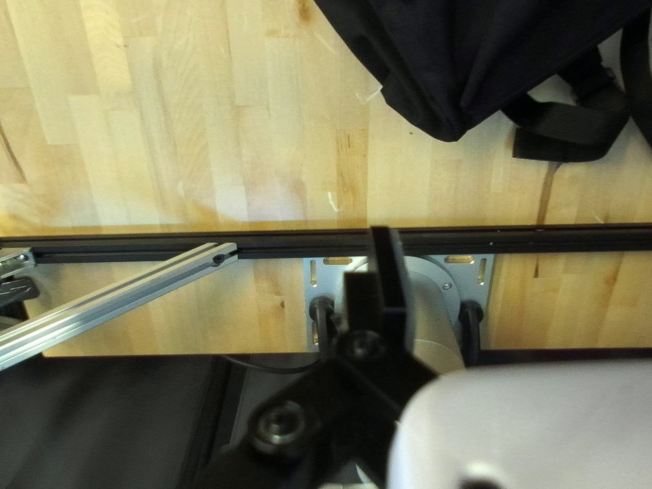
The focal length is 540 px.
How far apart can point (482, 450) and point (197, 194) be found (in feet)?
1.501

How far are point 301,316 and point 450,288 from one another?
0.156m

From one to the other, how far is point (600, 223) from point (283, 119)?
0.311 meters

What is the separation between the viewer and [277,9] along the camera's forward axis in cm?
42.0

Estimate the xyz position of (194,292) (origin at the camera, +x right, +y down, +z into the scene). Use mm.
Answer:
(-135, 49, 557)

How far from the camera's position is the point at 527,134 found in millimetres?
450

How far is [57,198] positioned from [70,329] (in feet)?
0.507

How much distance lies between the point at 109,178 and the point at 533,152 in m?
0.376

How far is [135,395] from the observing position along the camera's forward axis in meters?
0.645

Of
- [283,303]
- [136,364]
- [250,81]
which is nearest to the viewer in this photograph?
[250,81]

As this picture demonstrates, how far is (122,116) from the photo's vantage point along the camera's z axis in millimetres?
466

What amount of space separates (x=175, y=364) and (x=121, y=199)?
248 millimetres

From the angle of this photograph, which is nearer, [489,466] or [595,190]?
[489,466]

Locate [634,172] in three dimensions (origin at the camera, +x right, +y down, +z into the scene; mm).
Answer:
(275, -64, 481)

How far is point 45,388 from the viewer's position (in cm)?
65.5

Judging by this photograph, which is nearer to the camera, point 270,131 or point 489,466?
point 489,466

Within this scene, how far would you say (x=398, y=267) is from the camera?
145 mm

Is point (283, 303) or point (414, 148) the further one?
point (283, 303)

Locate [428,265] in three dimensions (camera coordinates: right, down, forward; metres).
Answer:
(0.098, 0.020, 0.517)

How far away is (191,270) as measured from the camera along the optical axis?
0.483m

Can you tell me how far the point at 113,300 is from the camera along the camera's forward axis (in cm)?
42.3

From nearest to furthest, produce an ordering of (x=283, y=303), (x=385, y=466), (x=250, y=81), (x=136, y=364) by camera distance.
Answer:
1. (x=385, y=466)
2. (x=250, y=81)
3. (x=283, y=303)
4. (x=136, y=364)

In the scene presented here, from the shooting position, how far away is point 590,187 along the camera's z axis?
1.607 feet
